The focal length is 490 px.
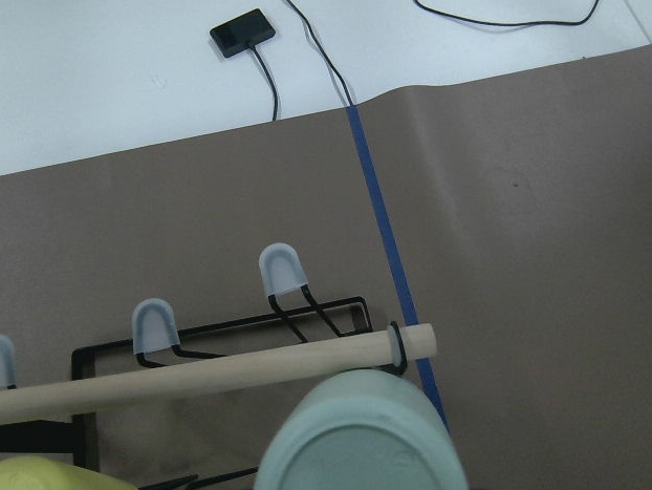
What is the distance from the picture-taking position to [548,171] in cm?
42.4

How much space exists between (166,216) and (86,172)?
92 mm

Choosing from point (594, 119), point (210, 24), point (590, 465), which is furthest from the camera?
point (210, 24)

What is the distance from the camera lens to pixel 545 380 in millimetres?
361

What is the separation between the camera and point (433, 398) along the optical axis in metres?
0.359

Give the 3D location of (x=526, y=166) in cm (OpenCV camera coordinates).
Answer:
(17.6, -6.9, 42.7)

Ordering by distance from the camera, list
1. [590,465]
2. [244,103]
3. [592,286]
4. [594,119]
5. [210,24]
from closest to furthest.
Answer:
1. [590,465]
2. [592,286]
3. [594,119]
4. [244,103]
5. [210,24]

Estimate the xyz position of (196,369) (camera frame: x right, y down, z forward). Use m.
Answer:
(-0.053, 0.051, 0.199)

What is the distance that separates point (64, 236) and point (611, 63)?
0.527 metres

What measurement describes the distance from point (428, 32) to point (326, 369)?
0.550 m

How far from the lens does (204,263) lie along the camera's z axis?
40.8cm

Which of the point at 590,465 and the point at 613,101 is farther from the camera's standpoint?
the point at 613,101

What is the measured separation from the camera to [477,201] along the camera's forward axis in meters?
0.417

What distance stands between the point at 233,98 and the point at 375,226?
0.951 feet

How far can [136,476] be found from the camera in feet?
1.141

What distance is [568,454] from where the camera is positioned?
34.2 centimetres

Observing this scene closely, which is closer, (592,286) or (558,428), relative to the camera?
(558,428)

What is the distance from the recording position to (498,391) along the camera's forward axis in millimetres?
360

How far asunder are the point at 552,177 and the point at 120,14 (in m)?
0.584

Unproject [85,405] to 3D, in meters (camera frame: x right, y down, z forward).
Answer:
(-0.099, 0.066, 0.199)

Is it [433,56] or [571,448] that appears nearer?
[571,448]

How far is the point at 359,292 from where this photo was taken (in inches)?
15.45

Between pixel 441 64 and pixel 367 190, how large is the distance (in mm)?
271
